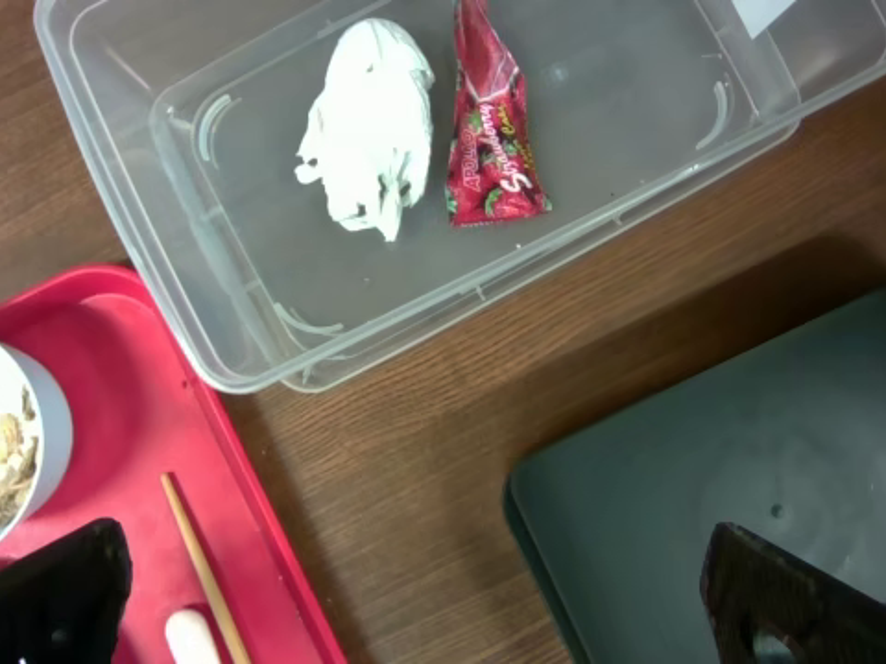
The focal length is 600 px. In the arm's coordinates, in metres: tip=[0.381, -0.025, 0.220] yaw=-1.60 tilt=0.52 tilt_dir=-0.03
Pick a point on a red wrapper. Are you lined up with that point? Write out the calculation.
Red wrapper: at (497, 194)
Where the gripper would land: (417, 433)
Error right in the picture ≈ 0.041 m
Error up in the picture ≈ 0.125 m
Picture right, in the arm's axes = (cos(yaw), sin(yaw)) = (cos(-1.60), sin(-1.60)) = (-0.029, -1.000)
Picture up, in the arm's axes = (-sin(yaw), cos(yaw)) = (1.000, -0.029)
Move = error right × picture right + error up × picture up = 0.041 × (-0.029, -1.000) + 0.125 × (1.000, -0.029) = (0.124, -0.045) m
New position = tip + move = (0.381, -0.025) + (0.124, -0.045) = (0.505, -0.070) m
Length of the move = √(0.124² + (-0.045)²) = 0.132 m
Lined up (within 0.02 m)? 0.132 ≥ 0.02, so no
